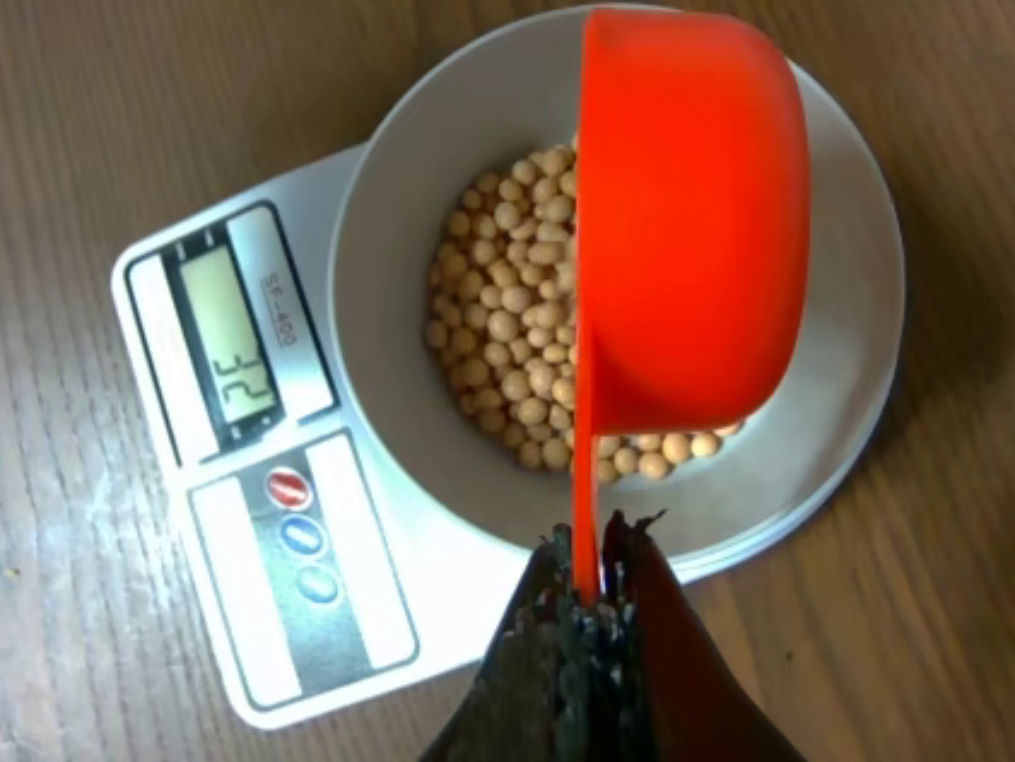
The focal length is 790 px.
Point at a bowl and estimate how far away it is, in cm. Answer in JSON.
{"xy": [488, 109], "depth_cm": 18.1}
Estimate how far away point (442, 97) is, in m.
0.172
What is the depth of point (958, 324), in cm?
23.6
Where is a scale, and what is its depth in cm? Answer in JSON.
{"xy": [353, 584], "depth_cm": 22.1}
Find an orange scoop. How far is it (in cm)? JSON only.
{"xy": [695, 160], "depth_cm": 9.5}
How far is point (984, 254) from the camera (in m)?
0.239
